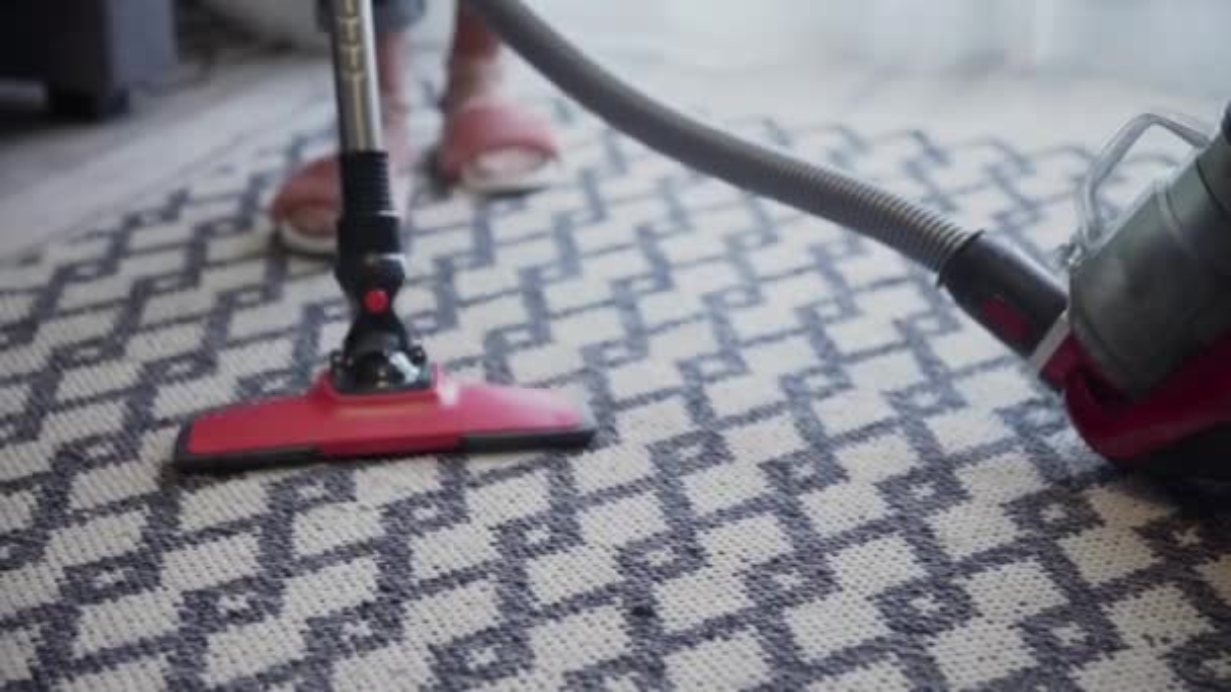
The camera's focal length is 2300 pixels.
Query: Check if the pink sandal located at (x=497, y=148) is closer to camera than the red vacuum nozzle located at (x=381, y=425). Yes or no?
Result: no
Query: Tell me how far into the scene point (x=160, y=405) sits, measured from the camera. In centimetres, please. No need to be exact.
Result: 166 cm
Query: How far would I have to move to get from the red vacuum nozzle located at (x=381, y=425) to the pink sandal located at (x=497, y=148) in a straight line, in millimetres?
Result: 506 mm
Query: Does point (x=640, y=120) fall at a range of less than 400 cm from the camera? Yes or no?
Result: yes
